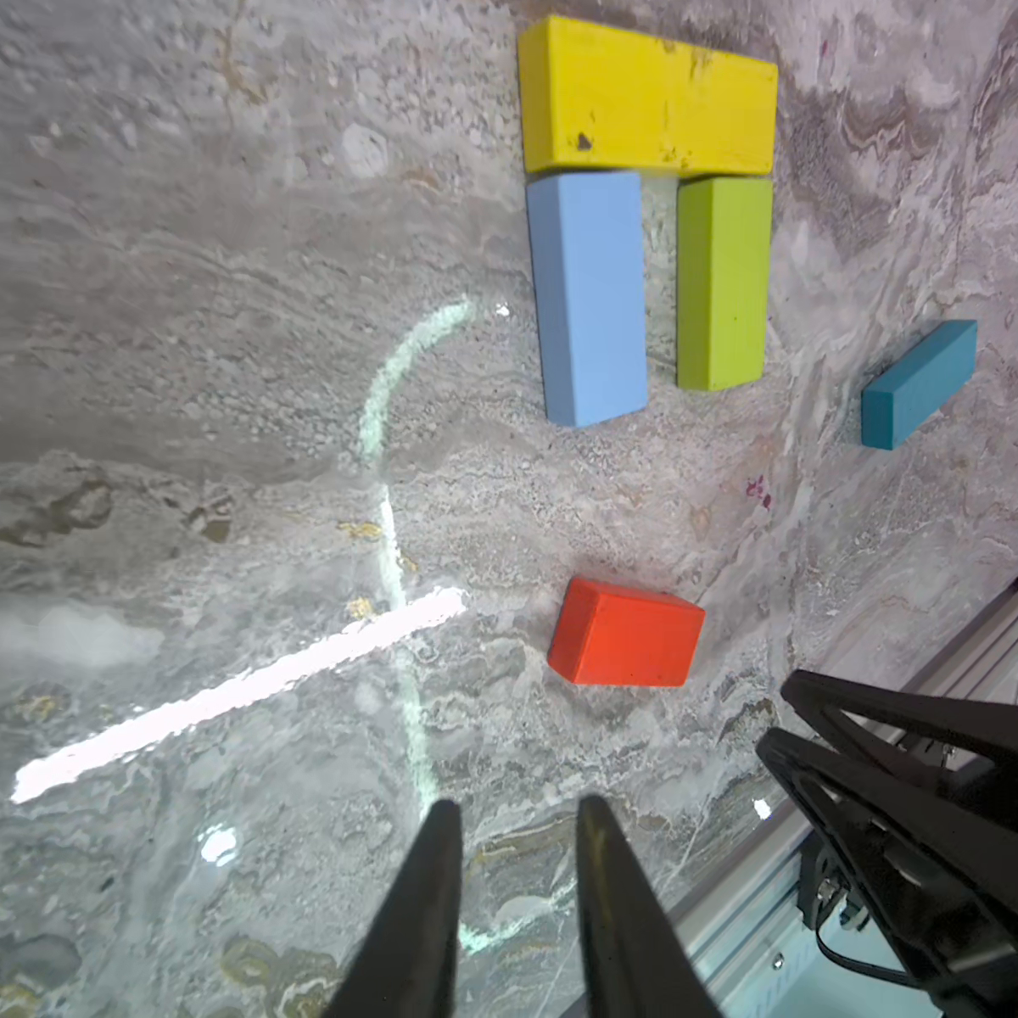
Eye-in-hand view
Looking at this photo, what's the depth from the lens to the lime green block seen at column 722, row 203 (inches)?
6.9

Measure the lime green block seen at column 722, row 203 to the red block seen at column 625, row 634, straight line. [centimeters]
13.1

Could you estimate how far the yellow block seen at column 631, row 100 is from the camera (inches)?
5.8

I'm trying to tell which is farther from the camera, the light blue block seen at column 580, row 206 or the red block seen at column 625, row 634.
red block

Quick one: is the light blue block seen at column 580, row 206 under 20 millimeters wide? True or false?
False

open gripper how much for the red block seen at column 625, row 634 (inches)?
1.2

